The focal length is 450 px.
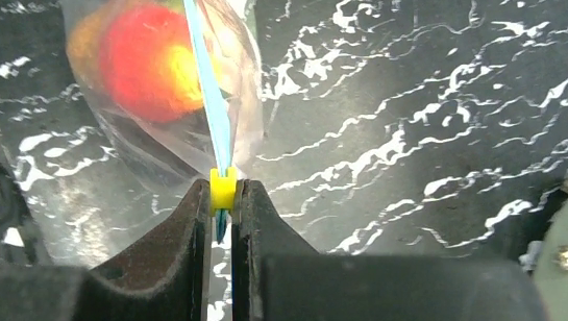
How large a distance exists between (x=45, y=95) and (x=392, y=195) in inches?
12.50

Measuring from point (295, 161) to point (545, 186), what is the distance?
0.858 ft

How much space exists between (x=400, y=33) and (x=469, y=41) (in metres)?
0.074

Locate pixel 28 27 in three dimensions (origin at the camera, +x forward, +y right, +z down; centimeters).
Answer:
(35.0, -21.0, -10.9)

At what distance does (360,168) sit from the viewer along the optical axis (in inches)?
16.66

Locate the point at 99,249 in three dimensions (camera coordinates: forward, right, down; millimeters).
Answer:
(366, -153, 74)

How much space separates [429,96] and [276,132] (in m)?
0.155

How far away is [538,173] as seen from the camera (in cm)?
47.1

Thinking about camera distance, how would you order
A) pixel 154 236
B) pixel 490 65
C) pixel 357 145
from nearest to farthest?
pixel 154 236 < pixel 357 145 < pixel 490 65

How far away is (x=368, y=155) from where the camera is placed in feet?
1.395

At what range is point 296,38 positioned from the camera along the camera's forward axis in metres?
0.407

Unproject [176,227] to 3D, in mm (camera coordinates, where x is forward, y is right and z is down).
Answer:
(102, -25, 15)

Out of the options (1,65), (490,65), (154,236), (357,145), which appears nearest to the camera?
(154,236)

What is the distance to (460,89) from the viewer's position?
0.449 m

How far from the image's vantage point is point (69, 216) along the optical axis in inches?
14.18

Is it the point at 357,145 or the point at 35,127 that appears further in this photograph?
the point at 357,145

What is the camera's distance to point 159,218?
0.378m

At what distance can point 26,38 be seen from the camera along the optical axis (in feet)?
1.148

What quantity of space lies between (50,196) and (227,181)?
0.283 m

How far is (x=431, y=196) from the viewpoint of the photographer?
44.1 cm

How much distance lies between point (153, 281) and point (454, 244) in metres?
0.424

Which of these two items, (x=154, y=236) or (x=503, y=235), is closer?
(x=154, y=236)

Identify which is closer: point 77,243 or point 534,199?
point 77,243
